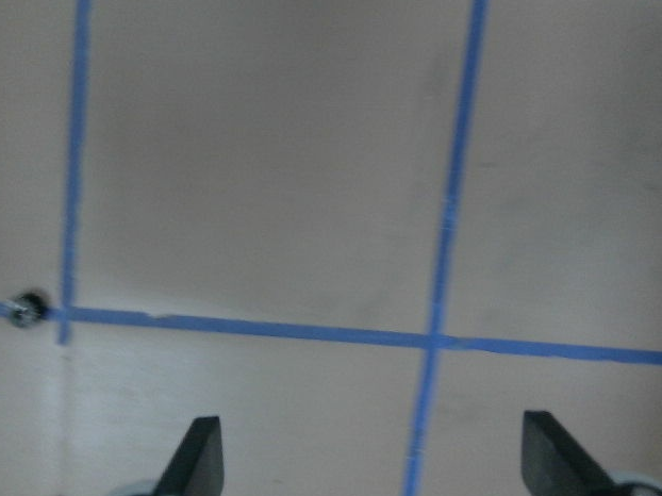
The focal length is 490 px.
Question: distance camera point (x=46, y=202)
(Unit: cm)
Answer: 32.8

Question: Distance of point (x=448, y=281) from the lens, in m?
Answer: 0.345

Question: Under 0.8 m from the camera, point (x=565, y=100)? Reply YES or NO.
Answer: YES.

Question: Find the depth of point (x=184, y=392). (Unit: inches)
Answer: 13.8

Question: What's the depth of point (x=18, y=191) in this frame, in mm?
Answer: 326

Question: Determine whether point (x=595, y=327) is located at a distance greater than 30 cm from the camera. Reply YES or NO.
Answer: YES.

